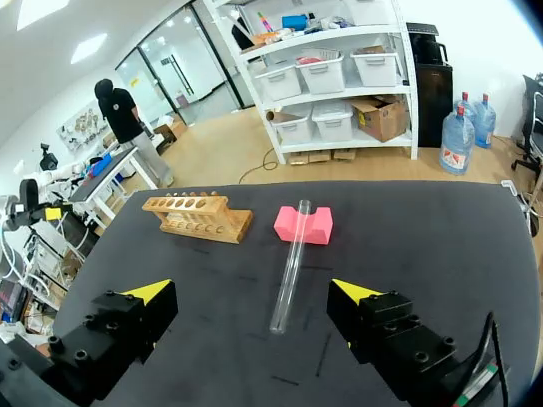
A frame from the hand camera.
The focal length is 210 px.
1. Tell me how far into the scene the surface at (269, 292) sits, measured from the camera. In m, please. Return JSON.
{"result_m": 0.283}
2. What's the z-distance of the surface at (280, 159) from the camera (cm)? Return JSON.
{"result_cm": 185.2}
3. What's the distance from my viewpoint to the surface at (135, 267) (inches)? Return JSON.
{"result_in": 16.2}
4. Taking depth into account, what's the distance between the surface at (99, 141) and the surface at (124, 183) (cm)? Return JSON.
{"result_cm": 134.6}
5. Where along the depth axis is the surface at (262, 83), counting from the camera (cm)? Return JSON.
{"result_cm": 131.5}
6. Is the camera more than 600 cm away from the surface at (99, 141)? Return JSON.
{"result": false}
